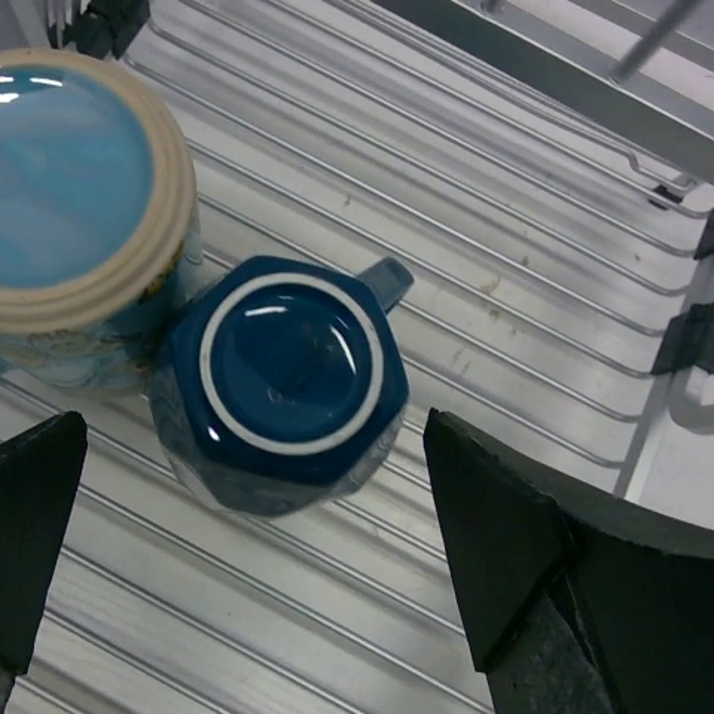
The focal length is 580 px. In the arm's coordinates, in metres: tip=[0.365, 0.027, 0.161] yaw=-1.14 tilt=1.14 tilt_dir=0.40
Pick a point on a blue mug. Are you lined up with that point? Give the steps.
Blue mug: at (277, 390)
Going straight down, the gripper lands at: (249, 457)
Offset right in the image ≈ 0.006 m
Offset up in the image ≈ 0.015 m
Image right, in the arm's axes = (cos(yaw), sin(yaw)) = (cos(-1.14), sin(-1.14)) = (0.418, -0.909)
Image up, in the arm's axes = (-sin(yaw), cos(yaw)) = (0.909, 0.418)
Move = offset right * image right + offset up * image up = 0.006 * (0.418, -0.909) + 0.015 * (0.909, 0.418) = (0.016, 0.001) m
Goal = tip + move = (0.365, 0.027) + (0.016, 0.001) = (0.381, 0.028) m
Distance to move = sqrt(0.016^2 + 0.001^2) = 0.016 m
Lined up (within 0.02 m)? 0.016 < 0.02, so yes
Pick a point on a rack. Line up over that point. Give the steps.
Rack: at (353, 140)
Going straight down, the gripper lands at: (249, 457)
Offset right in the image ≈ 0.062 m
Offset up in the image ≈ 0.203 m
Image right, in the arm's axes = (cos(yaw), sin(yaw)) = (cos(-1.14), sin(-1.14)) = (0.418, -0.909)
Image up, in the arm's axes = (-sin(yaw), cos(yaw)) = (0.909, 0.418)
Move = offset right * image right + offset up * image up = 0.062 * (0.418, -0.909) + 0.203 * (0.909, 0.418) = (0.210, 0.028) m
Goal = tip + move = (0.365, 0.027) + (0.210, 0.028) = (0.575, 0.055) m
Distance to move = sqrt(0.210^2 + 0.028^2) = 0.212 m
Lined up already (within 0.02 m)? 0.212 >= 0.02, so no
